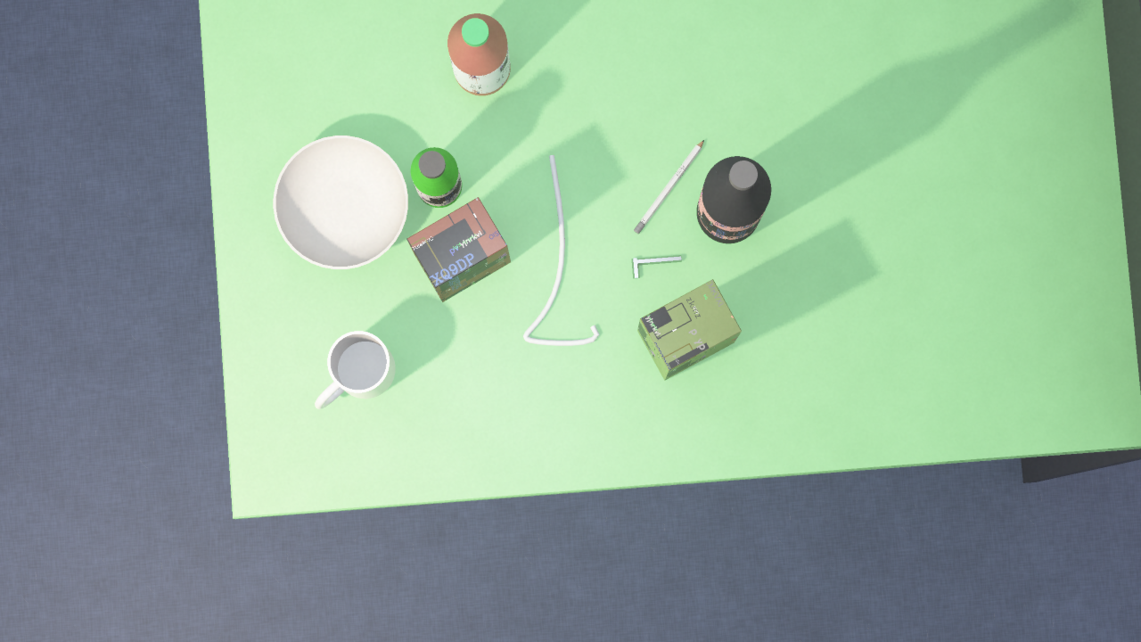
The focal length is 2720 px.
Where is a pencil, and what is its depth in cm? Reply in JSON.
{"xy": [669, 187], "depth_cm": 322.7}
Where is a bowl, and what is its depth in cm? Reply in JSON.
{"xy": [340, 202], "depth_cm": 323.0}
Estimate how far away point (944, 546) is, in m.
4.08
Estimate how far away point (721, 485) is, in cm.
409.5
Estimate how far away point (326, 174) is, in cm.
323.1
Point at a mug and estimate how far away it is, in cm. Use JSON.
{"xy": [357, 367], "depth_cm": 321.1}
